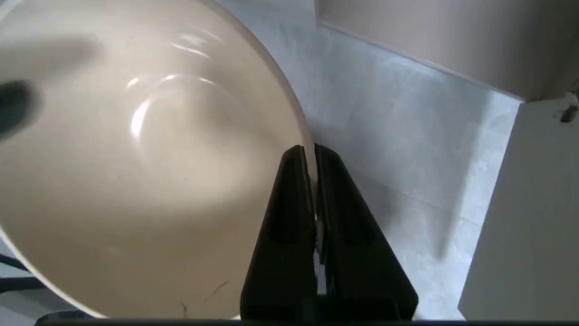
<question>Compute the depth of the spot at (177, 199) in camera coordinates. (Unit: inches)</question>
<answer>About 6.7 in.</answer>
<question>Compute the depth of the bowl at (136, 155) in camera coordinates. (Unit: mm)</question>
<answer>Maybe 169 mm.</answer>
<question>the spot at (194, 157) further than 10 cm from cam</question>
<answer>Yes.</answer>
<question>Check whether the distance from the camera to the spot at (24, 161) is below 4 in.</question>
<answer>No.</answer>
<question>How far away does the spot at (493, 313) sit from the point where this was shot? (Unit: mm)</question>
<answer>I'd say 460 mm.</answer>
